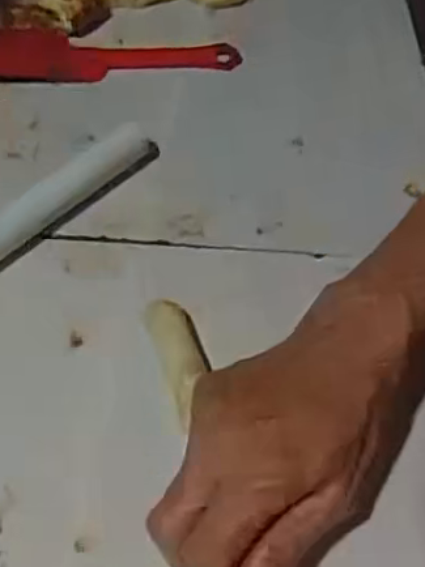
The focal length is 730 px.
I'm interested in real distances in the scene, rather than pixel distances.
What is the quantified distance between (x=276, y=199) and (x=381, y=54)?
0.177m

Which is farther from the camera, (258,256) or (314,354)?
(258,256)

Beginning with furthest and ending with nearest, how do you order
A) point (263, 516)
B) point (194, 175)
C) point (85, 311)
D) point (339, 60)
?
point (339, 60) > point (194, 175) > point (85, 311) > point (263, 516)

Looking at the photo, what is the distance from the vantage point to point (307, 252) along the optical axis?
1.519 ft

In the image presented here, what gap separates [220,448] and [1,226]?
221mm

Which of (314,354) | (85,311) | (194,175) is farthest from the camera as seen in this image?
(194,175)

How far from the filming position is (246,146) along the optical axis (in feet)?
1.697

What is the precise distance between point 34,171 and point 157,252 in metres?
0.110

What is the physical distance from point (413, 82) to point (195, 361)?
0.298 metres

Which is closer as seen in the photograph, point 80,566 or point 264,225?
point 80,566

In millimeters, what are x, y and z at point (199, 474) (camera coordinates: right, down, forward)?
(-6, 80, 310)

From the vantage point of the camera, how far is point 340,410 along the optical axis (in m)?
0.316

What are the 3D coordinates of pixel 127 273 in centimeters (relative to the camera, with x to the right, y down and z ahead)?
(-5.2, -0.6, 44.4)

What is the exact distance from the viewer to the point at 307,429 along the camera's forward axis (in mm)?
308

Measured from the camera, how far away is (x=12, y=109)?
51.7 centimetres

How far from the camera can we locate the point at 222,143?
520 mm

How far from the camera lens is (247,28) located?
23.90 inches

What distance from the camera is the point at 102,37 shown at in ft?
1.968

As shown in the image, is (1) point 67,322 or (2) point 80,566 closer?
(2) point 80,566

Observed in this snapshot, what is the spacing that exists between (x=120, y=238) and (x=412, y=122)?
23.2 centimetres

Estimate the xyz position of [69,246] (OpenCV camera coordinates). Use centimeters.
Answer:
(-8.8, -2.3, 44.6)

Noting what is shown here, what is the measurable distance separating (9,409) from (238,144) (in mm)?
240

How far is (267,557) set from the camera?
30.5cm
